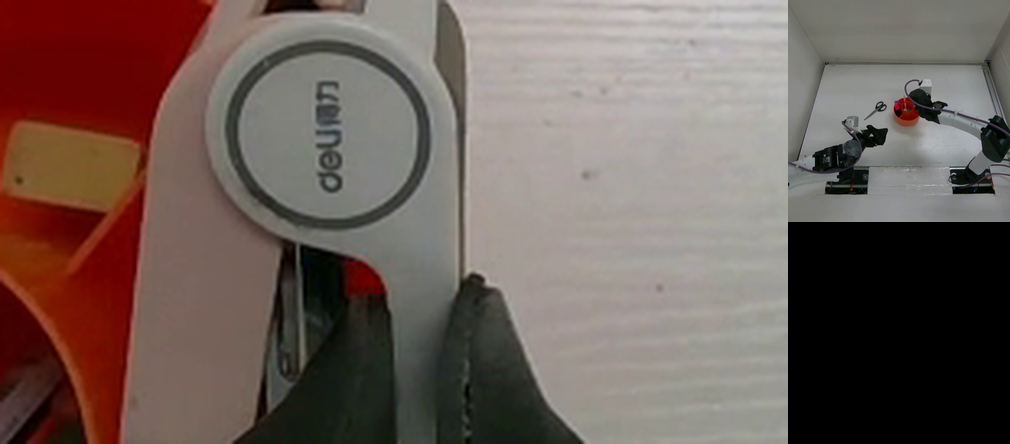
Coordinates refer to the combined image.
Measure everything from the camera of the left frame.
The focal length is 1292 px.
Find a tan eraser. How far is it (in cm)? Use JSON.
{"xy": [73, 164], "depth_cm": 20.4}
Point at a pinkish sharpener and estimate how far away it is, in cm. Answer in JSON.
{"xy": [285, 227], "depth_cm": 13.4}
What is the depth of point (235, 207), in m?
0.135
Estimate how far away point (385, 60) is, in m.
0.129
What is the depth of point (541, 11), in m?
0.275
